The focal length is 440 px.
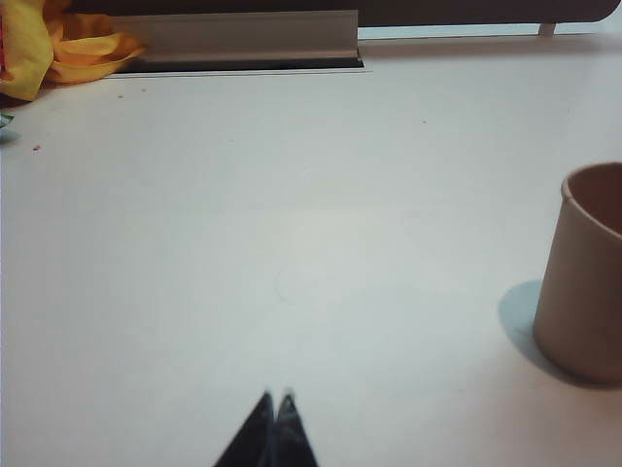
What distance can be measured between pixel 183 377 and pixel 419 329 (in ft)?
0.439

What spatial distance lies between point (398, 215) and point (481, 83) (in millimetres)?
316

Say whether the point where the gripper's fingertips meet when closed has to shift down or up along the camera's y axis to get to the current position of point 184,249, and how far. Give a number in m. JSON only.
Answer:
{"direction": "up", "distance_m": 0.027}

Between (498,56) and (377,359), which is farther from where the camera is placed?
(498,56)

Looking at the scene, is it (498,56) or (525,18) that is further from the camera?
(525,18)

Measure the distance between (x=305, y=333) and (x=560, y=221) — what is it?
5.68 inches

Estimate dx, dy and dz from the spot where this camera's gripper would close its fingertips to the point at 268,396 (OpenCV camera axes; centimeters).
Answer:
(-1.7, 4.4, 13.0)

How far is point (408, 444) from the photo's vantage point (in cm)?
20.5

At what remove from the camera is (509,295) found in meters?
0.276

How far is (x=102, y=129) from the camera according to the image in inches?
18.86

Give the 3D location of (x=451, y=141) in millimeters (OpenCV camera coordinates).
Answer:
(132, -93, 441)

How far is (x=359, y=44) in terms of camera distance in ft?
2.345

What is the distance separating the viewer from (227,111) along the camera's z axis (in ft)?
1.684

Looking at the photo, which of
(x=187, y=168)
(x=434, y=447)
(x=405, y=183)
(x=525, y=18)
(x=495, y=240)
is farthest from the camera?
(x=525, y=18)

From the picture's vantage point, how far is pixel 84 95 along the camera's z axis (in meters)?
0.559

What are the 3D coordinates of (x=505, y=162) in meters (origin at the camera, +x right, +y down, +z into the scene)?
(0.171, -0.066, 0.405)

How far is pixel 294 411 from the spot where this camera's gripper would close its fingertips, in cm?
13.3

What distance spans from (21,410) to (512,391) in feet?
0.813

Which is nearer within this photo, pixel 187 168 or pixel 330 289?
pixel 330 289

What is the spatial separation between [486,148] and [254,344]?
304 mm

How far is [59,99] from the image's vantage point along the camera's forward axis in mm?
552

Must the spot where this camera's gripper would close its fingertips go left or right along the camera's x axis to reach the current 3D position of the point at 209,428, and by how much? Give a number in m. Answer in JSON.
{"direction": "left", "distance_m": 0.044}

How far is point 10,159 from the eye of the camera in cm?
43.2

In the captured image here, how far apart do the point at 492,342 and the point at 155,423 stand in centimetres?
18.2

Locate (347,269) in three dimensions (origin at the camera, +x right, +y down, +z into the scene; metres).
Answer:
(0.019, 0.024, 0.298)

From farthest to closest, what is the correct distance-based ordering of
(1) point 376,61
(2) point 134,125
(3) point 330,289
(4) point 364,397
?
(1) point 376,61, (2) point 134,125, (3) point 330,289, (4) point 364,397

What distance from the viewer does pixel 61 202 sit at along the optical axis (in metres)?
0.369
